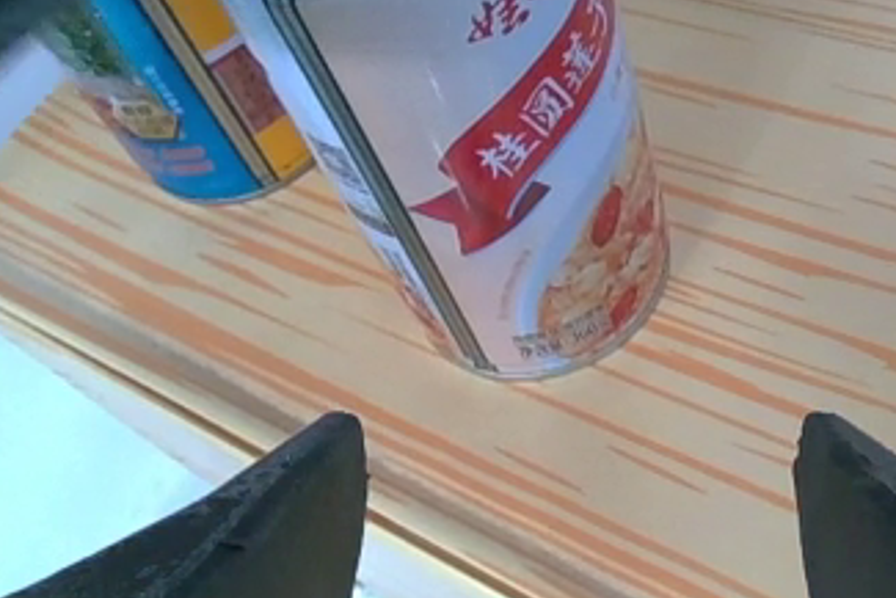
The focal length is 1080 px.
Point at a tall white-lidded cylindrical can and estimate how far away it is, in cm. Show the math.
Location: (486, 64)
Endpoints: (271, 80), (616, 5)
Span in the image = sqrt((616 - 271)^2 + (80 - 5)^2) = 353 px
True span: about 6.1 cm
Depth = focal length * true span / span in the image = 1080 * 6.1 / 353 = 18.7 cm
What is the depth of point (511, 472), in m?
0.23
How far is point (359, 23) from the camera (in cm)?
15.9
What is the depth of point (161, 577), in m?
0.09
